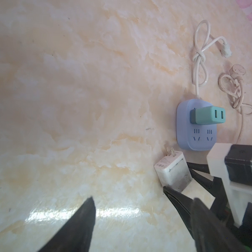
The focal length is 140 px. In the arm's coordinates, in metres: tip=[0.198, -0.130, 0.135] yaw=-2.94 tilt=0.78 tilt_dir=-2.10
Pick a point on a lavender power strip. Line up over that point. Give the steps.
Lavender power strip: at (197, 128)
Spot straight below the gripper: (93, 170)
Gap right in the picture ~ 0.189 m
Gap up in the picture ~ 0.060 m
Picture right, in the arm's axes = (cos(yaw), sin(yaw)) = (cos(-2.94), sin(-2.94)) = (-0.980, -0.200)
Picture up, in the arm's axes = (-sin(yaw), cos(yaw)) = (0.200, -0.980)
Move = gap right * picture right + gap up * picture up = 0.189 * (-0.980, -0.200) + 0.060 * (0.200, -0.980) = (-0.173, -0.097) m
Goal = tip + move = (0.198, -0.130) + (-0.173, -0.097) = (0.025, -0.227) m
Length of the move = sqrt((-0.173)**2 + (-0.097)**2) = 0.198 m
Lined up to begin with (within 0.02 m)? 0.198 >= 0.02, so no
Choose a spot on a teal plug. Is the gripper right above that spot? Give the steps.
Teal plug: at (207, 116)
Spot straight below the gripper: (93, 170)
Gap right in the picture ~ 0.168 m
Gap up in the picture ~ 0.076 m
Picture right, in the arm's axes = (cos(yaw), sin(yaw)) = (cos(-2.94), sin(-2.94)) = (-0.980, -0.200)
Picture up, in the arm's axes = (-sin(yaw), cos(yaw)) = (0.200, -0.980)
Move = gap right * picture right + gap up * picture up = 0.168 * (-0.980, -0.200) + 0.076 * (0.200, -0.980) = (-0.149, -0.108) m
Goal = tip + move = (0.198, -0.130) + (-0.149, -0.108) = (0.049, -0.238) m
Length of the move = sqrt((-0.149)**2 + (-0.108)**2) = 0.184 m
Lined up (within 0.02 m)? 0.184 >= 0.02, so no
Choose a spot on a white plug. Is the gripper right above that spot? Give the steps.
White plug: at (173, 172)
Spot straight below the gripper: (93, 170)
Gap right in the picture ~ 0.123 m
Gap up in the picture ~ -0.012 m
Picture right, in the arm's axes = (cos(yaw), sin(yaw)) = (cos(-2.94), sin(-2.94)) = (-0.980, -0.200)
Picture up, in the arm's axes = (-sin(yaw), cos(yaw)) = (0.200, -0.980)
Move = gap right * picture right + gap up * picture up = 0.123 * (-0.980, -0.200) + (-0.012) * (0.200, -0.980) = (-0.123, -0.013) m
Goal = tip + move = (0.198, -0.130) + (-0.123, -0.013) = (0.075, -0.143) m
Length of the move = sqrt((-0.123)**2 + (-0.013)**2) = 0.124 m
Lined up (within 0.02 m)? 0.124 >= 0.02, so no
